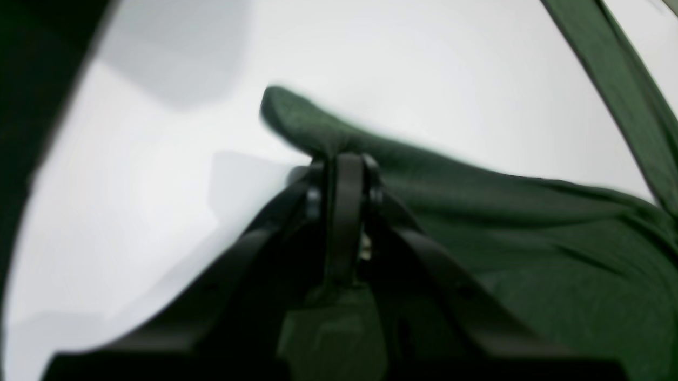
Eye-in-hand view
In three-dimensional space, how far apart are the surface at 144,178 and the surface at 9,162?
6.2 centimetres

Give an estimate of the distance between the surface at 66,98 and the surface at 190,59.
7.1 centimetres

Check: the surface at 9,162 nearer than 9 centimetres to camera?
No

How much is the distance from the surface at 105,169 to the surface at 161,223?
4.2 centimetres

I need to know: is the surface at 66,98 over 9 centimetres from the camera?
Yes

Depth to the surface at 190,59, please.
18.7 centimetres

